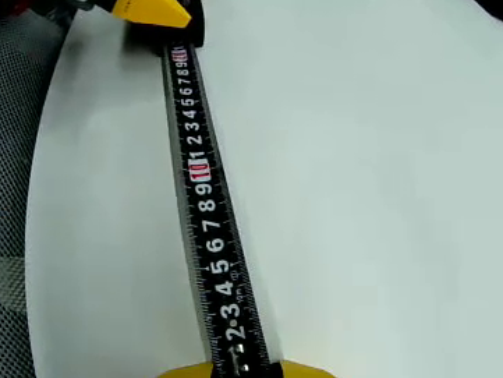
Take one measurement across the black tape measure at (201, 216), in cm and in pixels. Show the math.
Physical size ≈ 2.3 cm
Edge pixels: (182, 221), (232, 209)
Size in the image = √((232 - 182)² + (221 - 209)²) = 51 px
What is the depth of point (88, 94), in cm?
18.6
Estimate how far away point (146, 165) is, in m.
0.162
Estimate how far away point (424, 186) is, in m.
0.153
